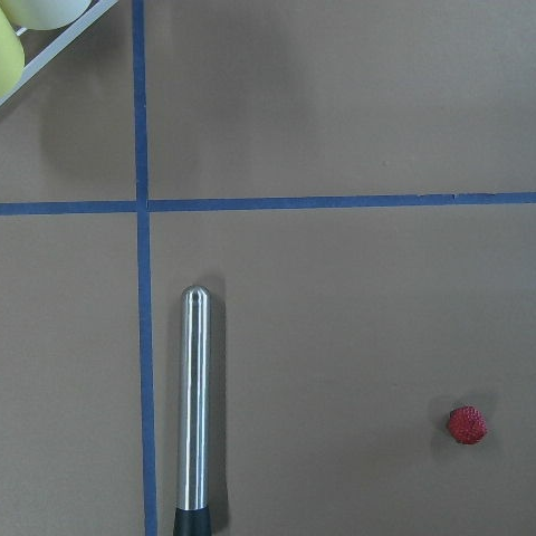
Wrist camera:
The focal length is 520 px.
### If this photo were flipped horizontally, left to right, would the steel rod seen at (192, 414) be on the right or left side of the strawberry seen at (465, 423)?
right

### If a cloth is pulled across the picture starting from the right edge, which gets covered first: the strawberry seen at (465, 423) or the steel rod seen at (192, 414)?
the strawberry

